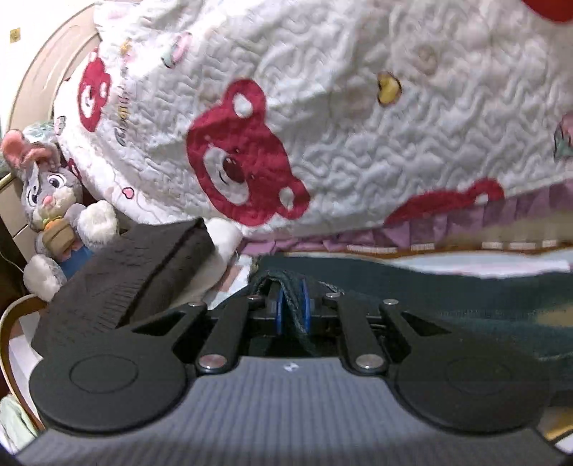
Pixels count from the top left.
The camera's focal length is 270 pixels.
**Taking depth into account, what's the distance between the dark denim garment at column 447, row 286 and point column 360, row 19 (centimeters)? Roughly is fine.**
35 cm

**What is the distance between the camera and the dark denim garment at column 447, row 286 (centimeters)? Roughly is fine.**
29 cm

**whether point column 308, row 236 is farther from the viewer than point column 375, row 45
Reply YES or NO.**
YES

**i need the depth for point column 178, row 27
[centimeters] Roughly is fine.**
35 cm

